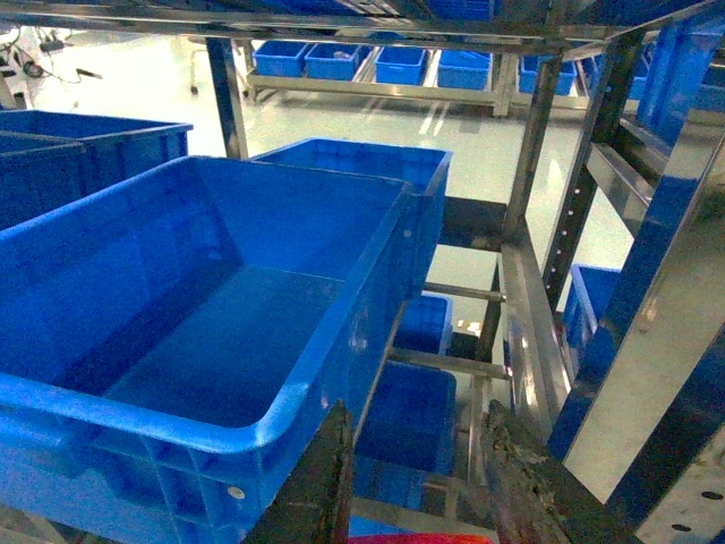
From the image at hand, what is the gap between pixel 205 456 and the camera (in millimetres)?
224

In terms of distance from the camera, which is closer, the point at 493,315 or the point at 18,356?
the point at 18,356

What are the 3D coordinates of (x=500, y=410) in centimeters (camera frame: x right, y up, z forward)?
(2.6, -2.4, 9.0)

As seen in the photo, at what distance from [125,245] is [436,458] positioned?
0.594 meters

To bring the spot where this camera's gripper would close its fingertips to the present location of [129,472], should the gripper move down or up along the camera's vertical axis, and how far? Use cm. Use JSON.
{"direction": "down", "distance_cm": 7.9}

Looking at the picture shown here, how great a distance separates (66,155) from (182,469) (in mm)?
748

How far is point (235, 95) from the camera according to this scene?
98.8cm

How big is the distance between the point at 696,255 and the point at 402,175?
2.663ft

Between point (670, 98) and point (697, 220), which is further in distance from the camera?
point (670, 98)

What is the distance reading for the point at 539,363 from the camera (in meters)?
0.556

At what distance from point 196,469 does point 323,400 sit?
8.9 cm

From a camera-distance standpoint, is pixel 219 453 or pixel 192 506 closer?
pixel 219 453

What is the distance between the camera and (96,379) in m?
0.475

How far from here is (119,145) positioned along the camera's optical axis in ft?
2.904

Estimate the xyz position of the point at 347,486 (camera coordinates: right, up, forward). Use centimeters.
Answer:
(-0.4, -4.1, 9.3)

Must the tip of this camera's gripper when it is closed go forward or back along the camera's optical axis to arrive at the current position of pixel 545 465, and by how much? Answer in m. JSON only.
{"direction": "back", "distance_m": 0.024}

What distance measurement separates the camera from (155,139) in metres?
0.982

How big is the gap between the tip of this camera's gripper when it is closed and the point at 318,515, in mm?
40

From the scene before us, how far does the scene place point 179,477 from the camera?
0.240 meters

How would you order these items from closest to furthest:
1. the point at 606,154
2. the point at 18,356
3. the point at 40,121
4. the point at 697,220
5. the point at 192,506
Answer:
1. the point at 697,220
2. the point at 192,506
3. the point at 18,356
4. the point at 606,154
5. the point at 40,121

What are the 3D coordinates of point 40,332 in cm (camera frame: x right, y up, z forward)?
(-31.6, -4.2, 43.8)

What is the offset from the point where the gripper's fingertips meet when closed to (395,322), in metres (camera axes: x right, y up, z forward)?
(0.028, -0.023, 0.502)

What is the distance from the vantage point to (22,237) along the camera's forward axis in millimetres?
404

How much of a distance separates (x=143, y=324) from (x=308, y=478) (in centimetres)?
55.1

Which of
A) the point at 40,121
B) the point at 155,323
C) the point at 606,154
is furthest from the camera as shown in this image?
the point at 40,121

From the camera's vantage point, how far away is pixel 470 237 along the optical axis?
38.54 inches

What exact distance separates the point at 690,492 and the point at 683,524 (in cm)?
4.7
